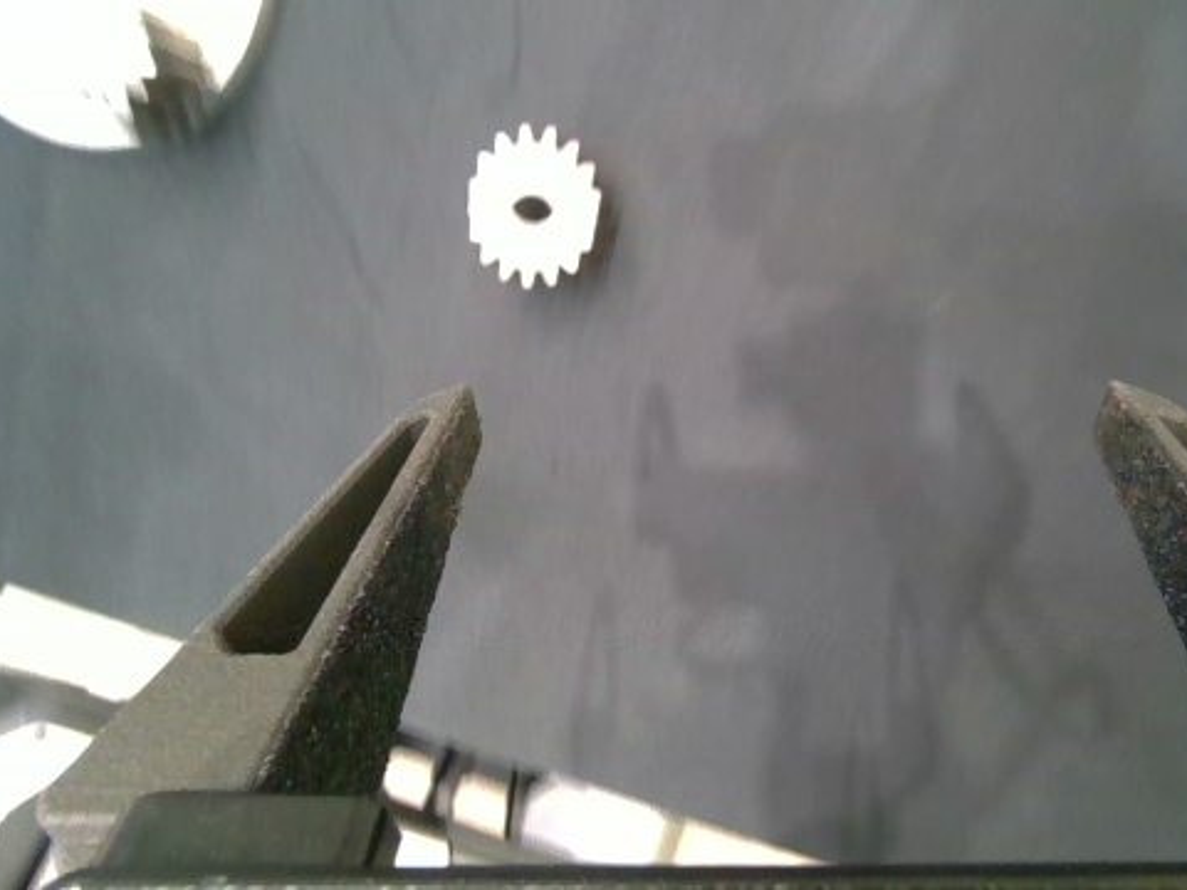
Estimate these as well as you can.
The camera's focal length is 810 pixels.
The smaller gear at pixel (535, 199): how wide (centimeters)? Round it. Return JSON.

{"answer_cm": 4}

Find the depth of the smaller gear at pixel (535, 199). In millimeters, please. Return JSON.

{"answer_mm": 257}

